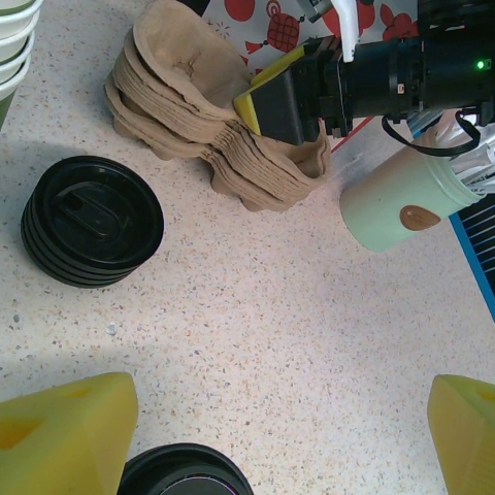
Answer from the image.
Must the jaws be moved left so they line up with the cup seen at (413,191)? (Y/N)
Answer:
N
Figure out the distance from the fingertips to the black lid seen at (180,468).
Answer:
11.8 centimeters
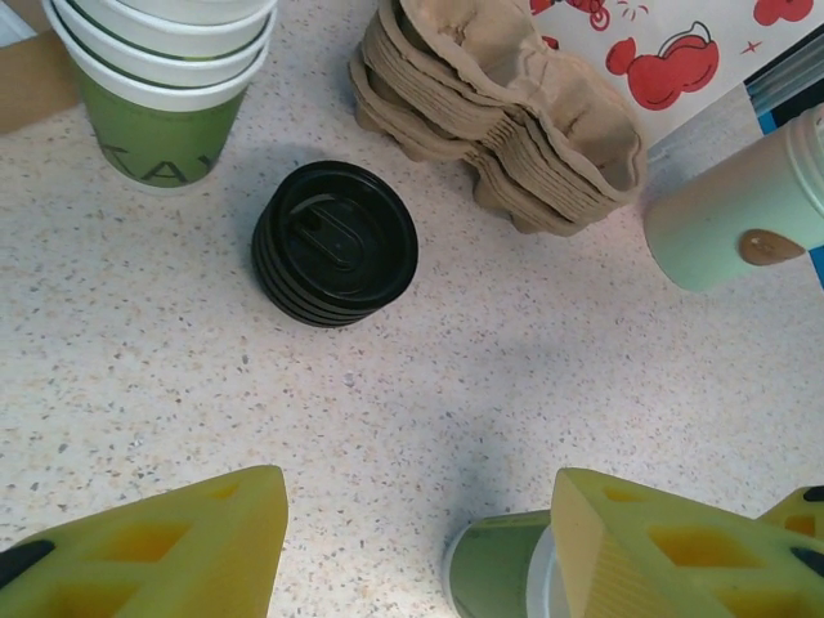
Must the jaws be moved left so they line up with the white paper seen at (674,54)? (Y/N)
Answer:
N
Figure out the distance from the fingertips to the cup seen at (751,213).
Answer:
44.0 centimeters
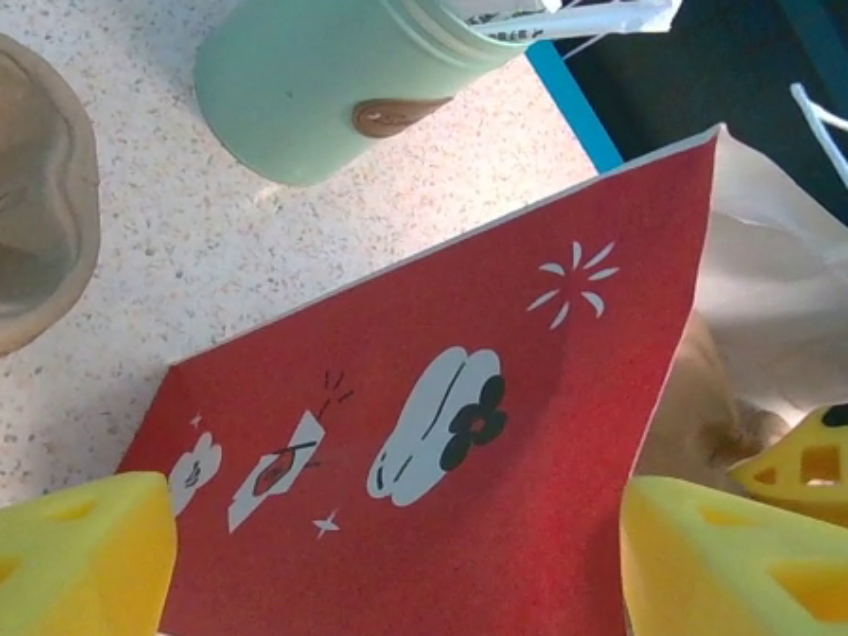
Figure out the distance from the fingertips to the bag seen at (398,464).
Answer:
3.8 centimeters
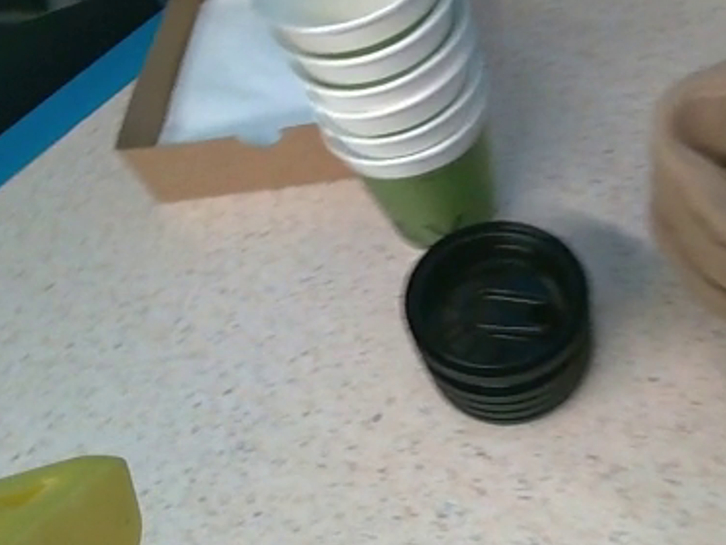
Figure out the distance from the fingertips to the lid seen at (499,320).
Answer:
28.4 centimeters
